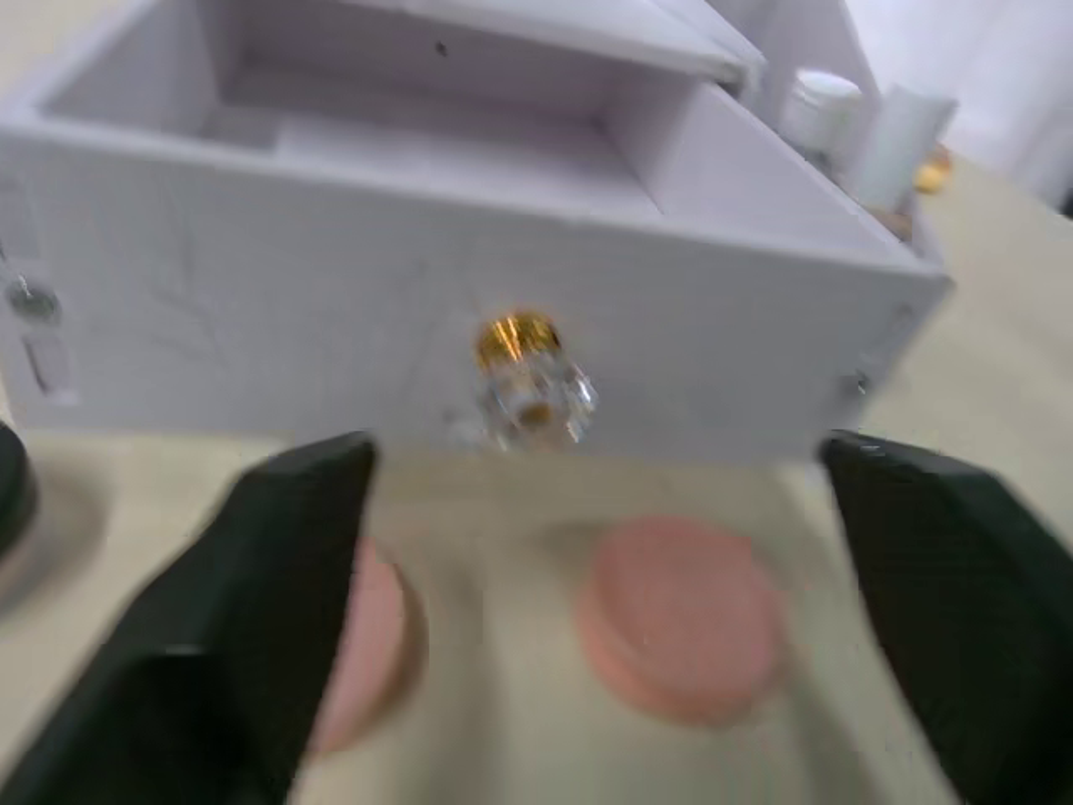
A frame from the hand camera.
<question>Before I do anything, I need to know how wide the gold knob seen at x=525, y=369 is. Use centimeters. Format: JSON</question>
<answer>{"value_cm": 1.6}</answer>
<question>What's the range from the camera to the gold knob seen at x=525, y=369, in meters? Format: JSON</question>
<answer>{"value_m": 0.098}</answer>
